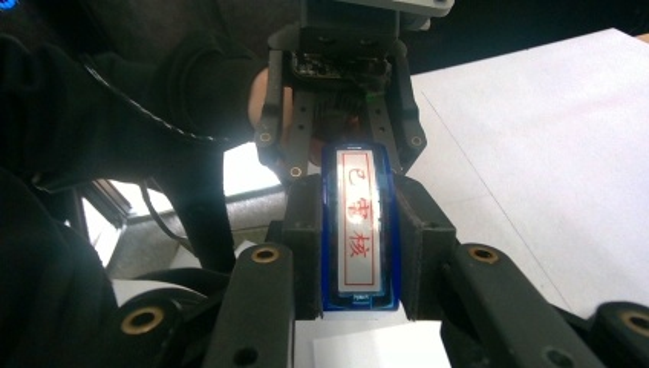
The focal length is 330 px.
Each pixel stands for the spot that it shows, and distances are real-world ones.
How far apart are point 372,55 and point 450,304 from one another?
12.9cm

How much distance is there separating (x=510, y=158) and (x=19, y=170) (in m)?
0.461

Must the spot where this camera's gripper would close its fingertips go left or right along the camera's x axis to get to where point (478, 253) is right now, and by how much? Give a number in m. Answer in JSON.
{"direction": "right", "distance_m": 0.026}

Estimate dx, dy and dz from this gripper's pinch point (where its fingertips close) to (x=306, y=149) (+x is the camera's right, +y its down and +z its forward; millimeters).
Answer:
(-17, -22, 39)

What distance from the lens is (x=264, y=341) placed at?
5.1 cm

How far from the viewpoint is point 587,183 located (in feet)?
0.989

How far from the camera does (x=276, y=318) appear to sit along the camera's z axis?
0.056 meters

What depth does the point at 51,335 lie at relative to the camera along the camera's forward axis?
0.237 meters

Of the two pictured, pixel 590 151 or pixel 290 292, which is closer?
pixel 290 292

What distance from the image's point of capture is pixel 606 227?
0.267m

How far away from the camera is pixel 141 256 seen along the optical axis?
51.19 inches

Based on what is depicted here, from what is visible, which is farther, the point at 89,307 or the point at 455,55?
the point at 455,55

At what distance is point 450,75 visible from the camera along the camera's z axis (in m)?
0.472

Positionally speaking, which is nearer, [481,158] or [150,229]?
[481,158]

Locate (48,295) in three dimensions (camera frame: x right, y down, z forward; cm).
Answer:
(-20.8, 8.4, 24.9)

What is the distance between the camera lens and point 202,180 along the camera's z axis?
425 mm

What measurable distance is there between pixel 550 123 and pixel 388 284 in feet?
1.154

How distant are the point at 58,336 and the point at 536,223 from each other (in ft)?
1.260

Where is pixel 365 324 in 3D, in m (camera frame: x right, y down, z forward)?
(0.031, 0.106, 0.250)

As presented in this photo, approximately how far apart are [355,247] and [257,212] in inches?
51.09

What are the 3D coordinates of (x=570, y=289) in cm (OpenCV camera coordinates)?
(17.9, 7.7, 23.9)

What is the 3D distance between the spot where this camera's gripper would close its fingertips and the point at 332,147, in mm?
21

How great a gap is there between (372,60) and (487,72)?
1.198 ft

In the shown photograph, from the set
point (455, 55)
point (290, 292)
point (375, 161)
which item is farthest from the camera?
point (455, 55)

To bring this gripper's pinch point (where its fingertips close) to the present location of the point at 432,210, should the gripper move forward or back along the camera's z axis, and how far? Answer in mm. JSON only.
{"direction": "back", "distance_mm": 26}

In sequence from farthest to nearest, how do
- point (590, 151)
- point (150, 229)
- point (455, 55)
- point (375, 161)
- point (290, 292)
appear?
point (150, 229) > point (455, 55) > point (590, 151) > point (375, 161) > point (290, 292)

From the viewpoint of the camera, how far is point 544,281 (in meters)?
0.247
